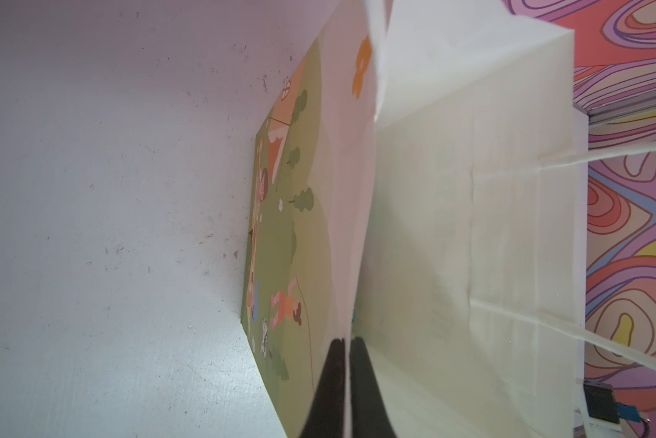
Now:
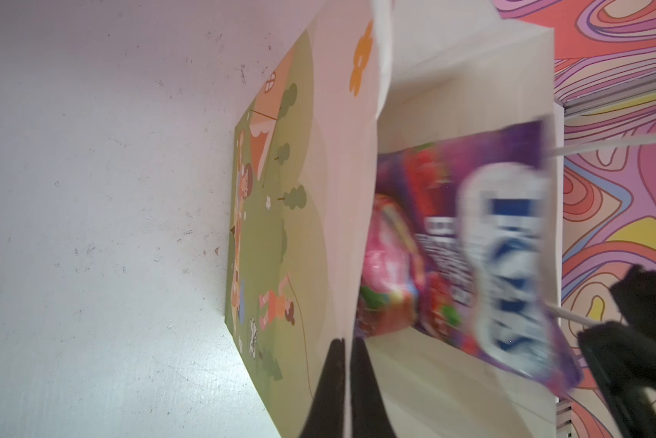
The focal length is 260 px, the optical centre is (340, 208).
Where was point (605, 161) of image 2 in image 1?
[634, 171]
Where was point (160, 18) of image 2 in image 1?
[190, 31]
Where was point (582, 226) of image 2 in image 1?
[608, 239]
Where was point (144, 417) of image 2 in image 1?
[163, 414]
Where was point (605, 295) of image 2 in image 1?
[634, 313]
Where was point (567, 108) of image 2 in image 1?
[592, 116]
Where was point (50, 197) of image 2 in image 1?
[85, 199]
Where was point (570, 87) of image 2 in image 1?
[595, 95]
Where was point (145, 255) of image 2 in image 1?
[169, 257]
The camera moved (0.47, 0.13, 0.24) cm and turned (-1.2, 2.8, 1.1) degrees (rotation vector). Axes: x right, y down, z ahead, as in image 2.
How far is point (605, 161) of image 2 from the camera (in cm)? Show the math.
Match in image 1: (634, 171)
Lens distortion: small
Without the rotation = (634, 171) rotated by (1.2, -2.8, -1.1) degrees = (607, 162)
Parallax in x = 607 - 605 = 2 px, too small to triangulate
Depth by eye ≈ 66.7 cm
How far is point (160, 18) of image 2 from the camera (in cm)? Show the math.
Match in image 1: (190, 31)
Lens distortion: small, but non-square pixels can throw off triangulation
Depth by eye ≈ 28.0 cm
